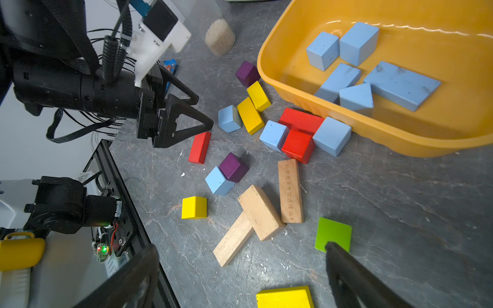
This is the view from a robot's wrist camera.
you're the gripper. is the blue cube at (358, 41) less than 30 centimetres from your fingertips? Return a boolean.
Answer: True
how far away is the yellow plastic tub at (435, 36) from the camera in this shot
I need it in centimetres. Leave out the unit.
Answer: 19.6
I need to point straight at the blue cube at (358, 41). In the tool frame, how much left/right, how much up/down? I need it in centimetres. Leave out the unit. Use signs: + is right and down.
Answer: (14.1, -10.8)
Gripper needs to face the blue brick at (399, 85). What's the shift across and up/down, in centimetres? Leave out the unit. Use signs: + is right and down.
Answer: (17.2, -6.6)
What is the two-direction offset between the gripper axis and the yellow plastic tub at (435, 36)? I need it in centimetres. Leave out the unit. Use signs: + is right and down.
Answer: (21.9, -11.1)
